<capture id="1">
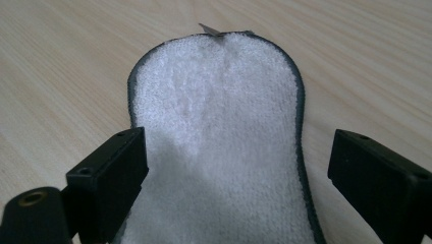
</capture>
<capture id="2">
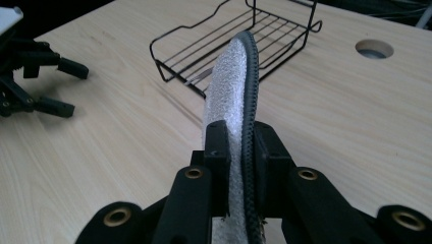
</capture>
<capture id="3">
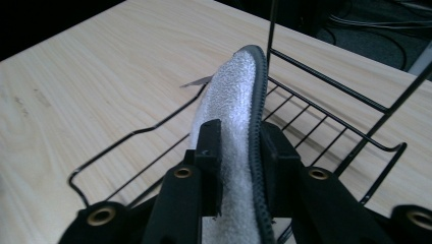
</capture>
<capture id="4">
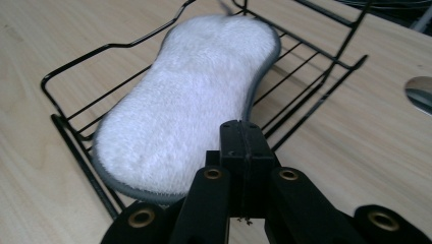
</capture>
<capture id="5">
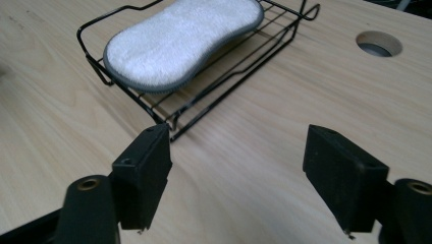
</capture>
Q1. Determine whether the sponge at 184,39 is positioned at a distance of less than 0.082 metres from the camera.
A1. no

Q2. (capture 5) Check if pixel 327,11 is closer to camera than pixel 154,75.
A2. no

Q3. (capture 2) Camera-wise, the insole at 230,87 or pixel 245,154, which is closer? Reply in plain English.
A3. Pixel 245,154.

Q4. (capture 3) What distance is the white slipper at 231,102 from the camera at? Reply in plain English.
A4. Close to 0.109 metres.

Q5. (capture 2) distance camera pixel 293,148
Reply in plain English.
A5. The depth is 0.241 metres.

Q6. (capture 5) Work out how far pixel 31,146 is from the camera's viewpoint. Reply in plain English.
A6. Looks like 0.203 metres.

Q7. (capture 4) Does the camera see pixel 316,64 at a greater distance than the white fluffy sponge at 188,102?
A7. yes

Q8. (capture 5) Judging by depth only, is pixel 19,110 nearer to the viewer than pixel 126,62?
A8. no

